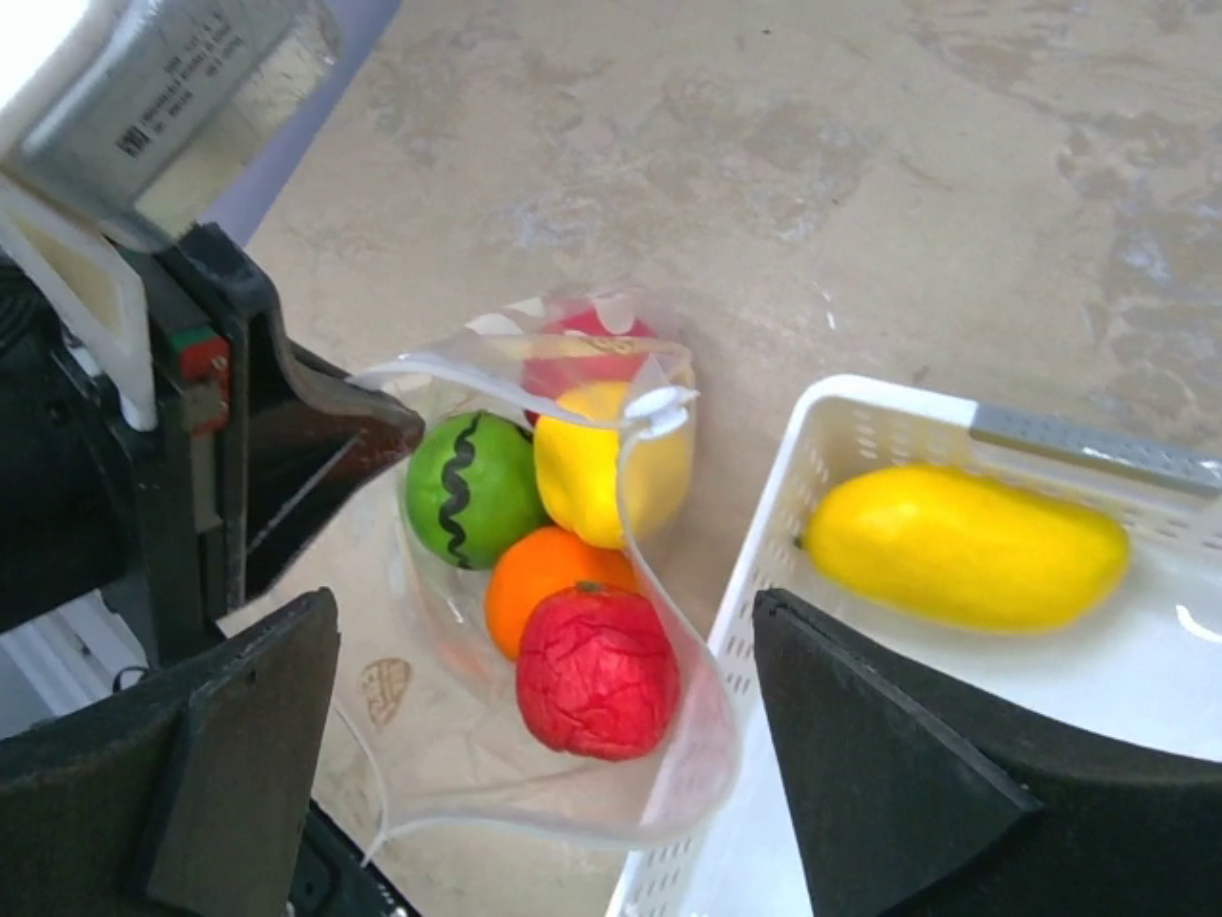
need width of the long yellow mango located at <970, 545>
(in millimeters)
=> 62 mm.
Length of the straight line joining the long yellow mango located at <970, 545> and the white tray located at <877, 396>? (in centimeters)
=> 6.9 cm.
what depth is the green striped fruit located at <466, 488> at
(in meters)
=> 0.397 m.
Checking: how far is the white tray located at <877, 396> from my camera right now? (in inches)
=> 12.9 in.
